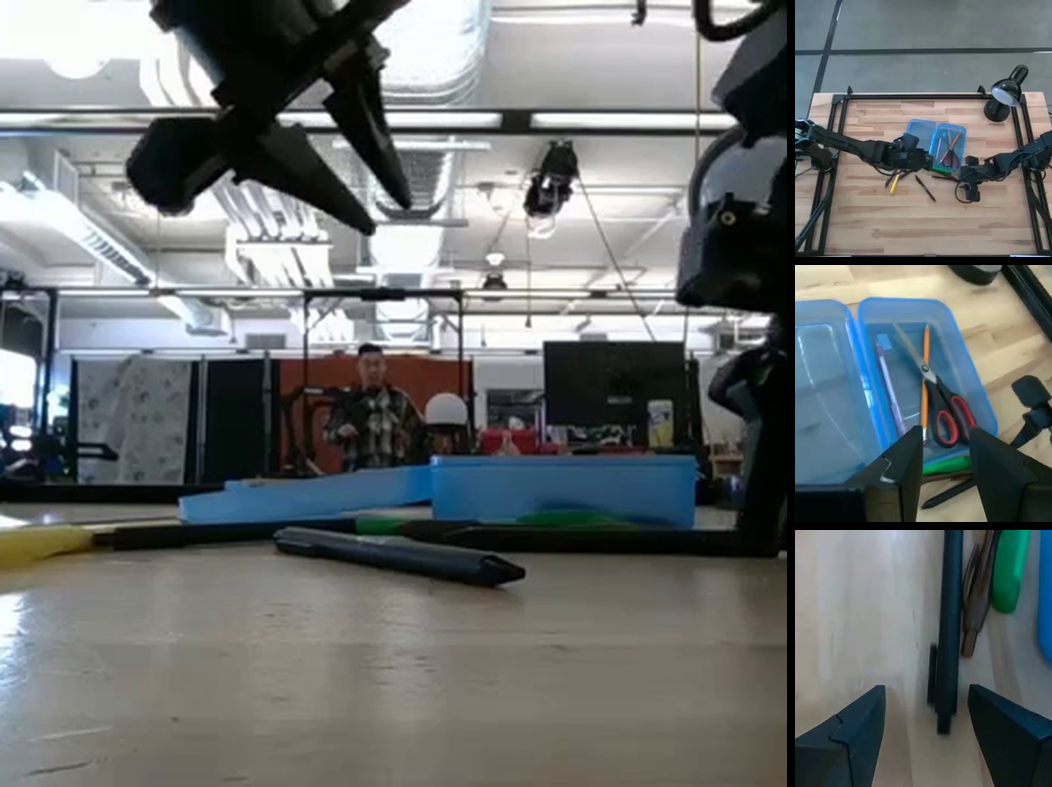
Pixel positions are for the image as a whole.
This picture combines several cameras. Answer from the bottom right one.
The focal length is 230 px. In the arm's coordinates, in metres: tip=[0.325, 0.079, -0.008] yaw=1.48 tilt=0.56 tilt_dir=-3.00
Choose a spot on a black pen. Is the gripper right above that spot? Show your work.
Black pen: pixel (952, 622)
Where the gripper would land: (933, 698)
Offset right in the image ≈ 0.010 m
Offset up in the image ≈ 0.035 m
Image right, in the arm's axes = (cos(yaw), sin(yaw)) = (cos(1.48), sin(1.48)) = (0.091, 0.996)
Image up, in the arm's axes = (-sin(yaw), cos(yaw)) = (-0.996, 0.091)
Move = offset right × image right + offset up × image up = 0.010 × (0.091, 0.996) + 0.035 × (-0.996, 0.091) = (-0.034, 0.013) m
Target = tip + move = (0.325, 0.079) + (-0.034, 0.013) = (0.291, 0.092) m
Length of the move = √((-0.034)² + 0.013²) = 0.036 m
Lined up (within 0.02 m)? 0.036 ≥ 0.02, so no
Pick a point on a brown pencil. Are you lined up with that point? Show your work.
Brown pencil: pixel (973, 601)
Where the gripper would land: (933, 698)
Offset right in the image ≈ 0.020 m
Offset up in the image ≈ 0.045 m
Image right, in the arm's axes = (cos(yaw), sin(yaw)) = (cos(1.48), sin(1.48)) = (0.091, 0.996)
Image up, in the arm's axes = (-sin(yaw), cos(yaw)) = (-0.996, 0.091)
Move = offset right × image right + offset up × image up = 0.020 × (0.091, 0.996) + 0.045 × (-0.996, 0.091) = (-0.043, 0.024) m
Target = tip + move = (0.325, 0.079) + (-0.043, 0.024) = (0.282, 0.103) m
Length of the move = √((-0.043)² + 0.024²) = 0.049 m
Lined up (within 0.02 m)? 0.049 ≥ 0.02, so no
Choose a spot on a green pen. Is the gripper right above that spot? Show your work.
Green pen: pixel (1011, 573)
Where the gripper would land: (933, 698)
Offset right in the image ≈ 0.035 m
Offset up in the image ≈ 0.053 m
Image right, in the arm's axes = (cos(yaw), sin(yaw)) = (cos(1.48), sin(1.48)) = (0.091, 0.996)
Image up, in the arm's axes = (-sin(yaw), cos(yaw)) = (-0.996, 0.091)
Move = offset right × image right + offset up × image up = 0.035 × (0.091, 0.996) + 0.053 × (-0.996, 0.091) = (-0.050, 0.040) m
Target = tip + move = (0.325, 0.079) + (-0.050, 0.040) = (0.275, 0.119) m
Length of the move = √((-0.050)² + 0.040²) = 0.064 m
Lined up (within 0.02 m)? 0.064 ≥ 0.02, so no
